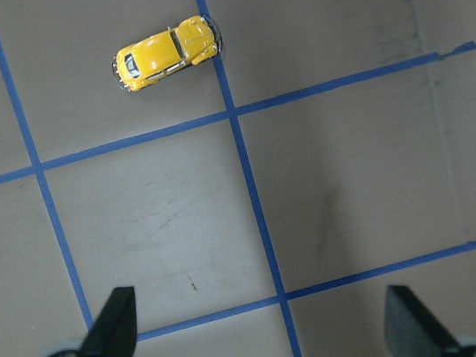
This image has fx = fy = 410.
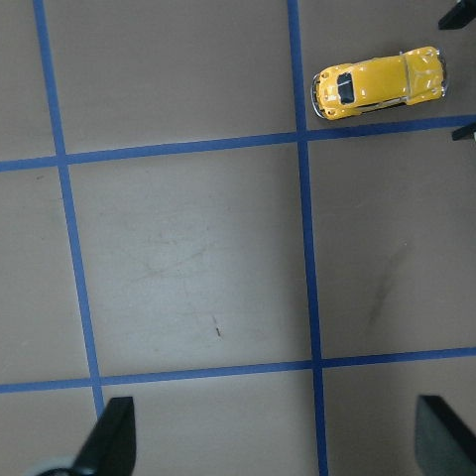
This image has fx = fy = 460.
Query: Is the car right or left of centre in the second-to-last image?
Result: Left.
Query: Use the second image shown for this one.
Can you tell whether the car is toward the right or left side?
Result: Right.
